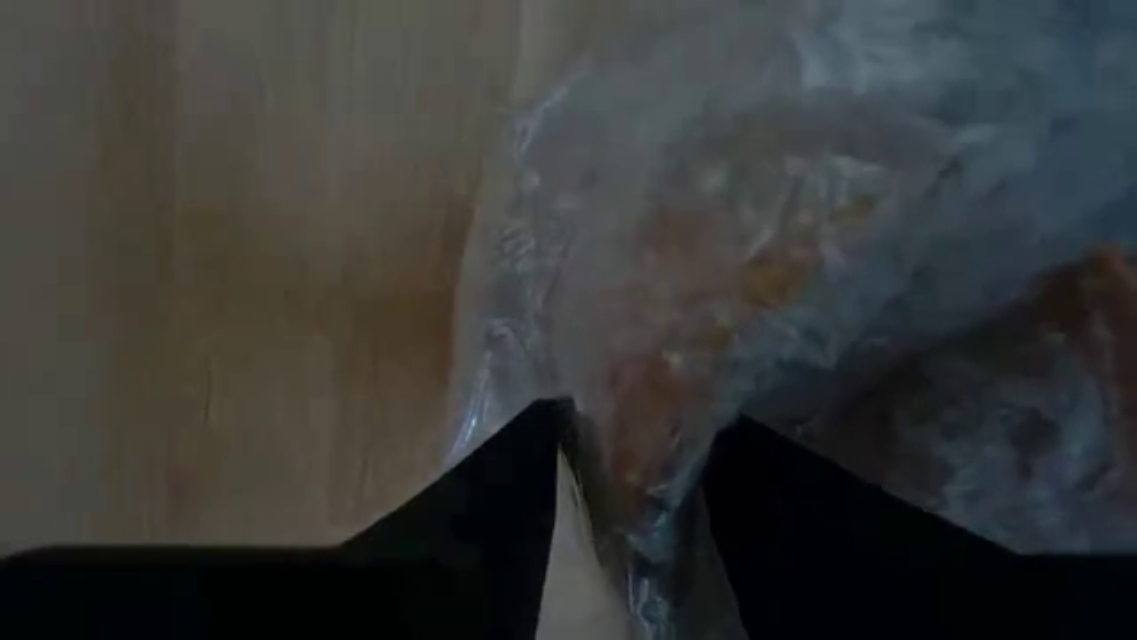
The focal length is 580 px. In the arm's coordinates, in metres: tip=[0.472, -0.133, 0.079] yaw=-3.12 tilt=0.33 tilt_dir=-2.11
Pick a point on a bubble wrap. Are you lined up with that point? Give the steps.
Bubble wrap: pixel (626, 466)
Spot straight below the gripper: (626, 424)
Offset right in the picture ≈ -0.003 m
Offset up in the picture ≈ -0.005 m
Picture right, in the arm's axes = (cos(yaw), sin(yaw)) = (cos(-3.12), sin(-3.12)) = (-1.000, -0.022)
Picture up, in the arm's axes = (-sin(yaw), cos(yaw)) = (0.022, -1.000)
Move = offset right * picture right + offset up * picture up = -0.003 * (-1.000, -0.022) + (-0.005) * (0.022, -1.000) = (0.003, 0.005) m
New position = tip + move = (0.472, -0.133) + (0.003, 0.005) = (0.475, -0.128) m
Length of the move = sqrt(0.003^2 + 0.005^2) = 0.006 m
Lined up (within 0.02 m)? 0.006 < 0.02, so yes
